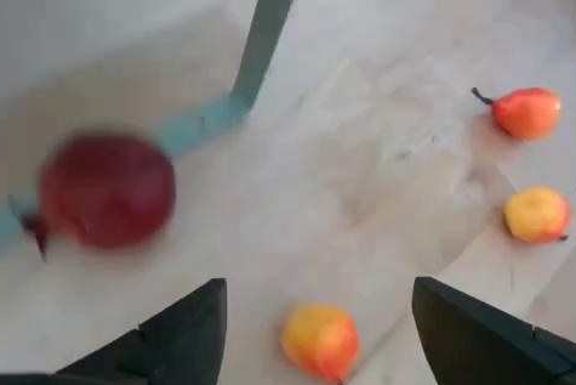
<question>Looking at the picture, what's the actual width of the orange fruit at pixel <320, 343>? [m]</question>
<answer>0.032</answer>
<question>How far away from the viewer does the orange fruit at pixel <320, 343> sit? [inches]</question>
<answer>5.9</answer>
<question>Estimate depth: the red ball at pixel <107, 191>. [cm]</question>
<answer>12.7</answer>
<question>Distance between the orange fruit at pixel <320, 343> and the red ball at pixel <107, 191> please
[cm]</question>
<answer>9.3</answer>
